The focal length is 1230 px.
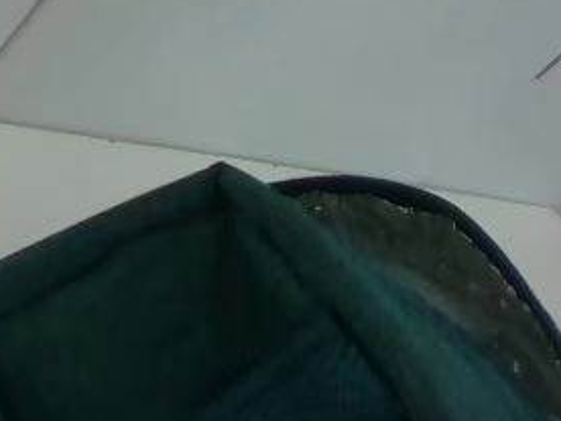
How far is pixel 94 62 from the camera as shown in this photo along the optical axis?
526mm

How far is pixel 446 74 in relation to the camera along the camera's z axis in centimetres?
69.3

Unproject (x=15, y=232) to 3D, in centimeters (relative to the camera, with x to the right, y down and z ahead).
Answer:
(-10.7, 0.9, 49.5)

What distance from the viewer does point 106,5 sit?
498mm

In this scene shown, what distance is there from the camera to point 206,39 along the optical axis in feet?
1.814

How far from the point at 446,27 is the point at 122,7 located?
0.682ft

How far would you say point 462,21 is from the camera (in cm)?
65.0

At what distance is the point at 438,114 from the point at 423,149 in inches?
1.51

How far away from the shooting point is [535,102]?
78.3cm

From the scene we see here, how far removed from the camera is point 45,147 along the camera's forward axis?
0.548m

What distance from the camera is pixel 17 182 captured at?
51.7cm

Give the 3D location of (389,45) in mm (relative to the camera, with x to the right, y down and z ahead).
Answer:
(55, -84, 637)

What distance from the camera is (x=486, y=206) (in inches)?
34.46

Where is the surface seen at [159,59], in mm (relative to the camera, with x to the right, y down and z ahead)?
(-54, -67, 548)
